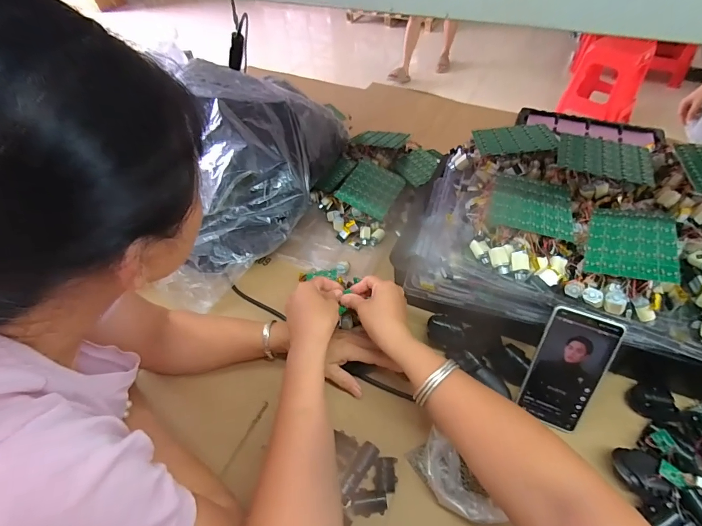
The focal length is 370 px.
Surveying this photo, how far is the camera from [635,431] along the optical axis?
0.465 m

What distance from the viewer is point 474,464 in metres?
0.356

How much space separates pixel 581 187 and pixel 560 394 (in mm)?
302

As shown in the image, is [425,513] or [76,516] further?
[425,513]

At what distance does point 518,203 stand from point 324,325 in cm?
30.9

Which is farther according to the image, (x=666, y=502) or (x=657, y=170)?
(x=657, y=170)

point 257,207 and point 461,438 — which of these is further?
point 257,207

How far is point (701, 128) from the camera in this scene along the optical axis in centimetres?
116.8

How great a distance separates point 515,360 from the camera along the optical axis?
53.6 centimetres

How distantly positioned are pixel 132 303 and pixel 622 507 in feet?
1.886

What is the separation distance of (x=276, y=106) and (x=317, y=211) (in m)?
0.219

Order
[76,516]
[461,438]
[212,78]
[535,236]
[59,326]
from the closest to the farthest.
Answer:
[76,516] < [59,326] < [461,438] < [535,236] < [212,78]

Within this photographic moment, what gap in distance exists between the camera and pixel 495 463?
0.341 metres

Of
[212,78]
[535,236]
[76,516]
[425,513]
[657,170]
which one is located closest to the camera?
[76,516]

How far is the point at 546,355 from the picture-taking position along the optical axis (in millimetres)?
453

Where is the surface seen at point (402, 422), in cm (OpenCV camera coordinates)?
(7.2, 21.8, 49.7)

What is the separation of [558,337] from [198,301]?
54.7 centimetres

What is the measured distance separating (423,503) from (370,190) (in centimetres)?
53.5

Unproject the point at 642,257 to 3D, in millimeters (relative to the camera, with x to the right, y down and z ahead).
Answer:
(333, -6, 402)

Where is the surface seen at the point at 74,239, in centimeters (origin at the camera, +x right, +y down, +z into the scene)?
(-16.6, -1.4, 22.9)

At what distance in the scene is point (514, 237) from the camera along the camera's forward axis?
472 mm

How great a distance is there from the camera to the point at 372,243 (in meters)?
0.729

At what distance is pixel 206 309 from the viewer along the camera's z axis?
2.052 ft
